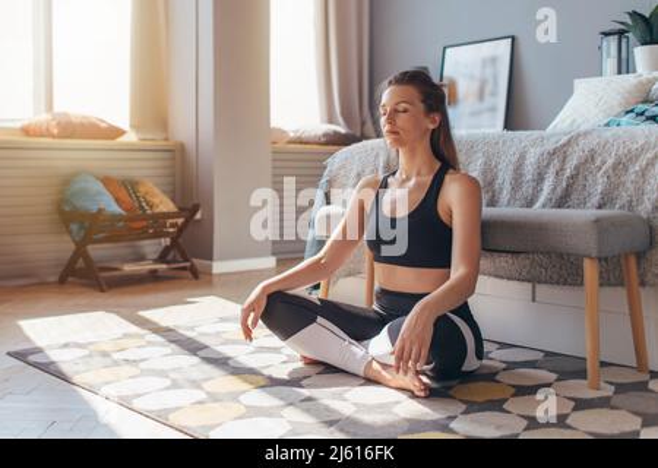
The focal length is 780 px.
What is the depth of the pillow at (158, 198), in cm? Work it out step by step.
Endpoints: (137, 180), (169, 212)
True span ≈ 24.3 cm
Span in pixels = √((169 - 137)² + (212 - 180)²) = 45 px
Distance from the camera = focal length · true span / span in pixels = 780 · 24.3 / 45 = 421.2 cm
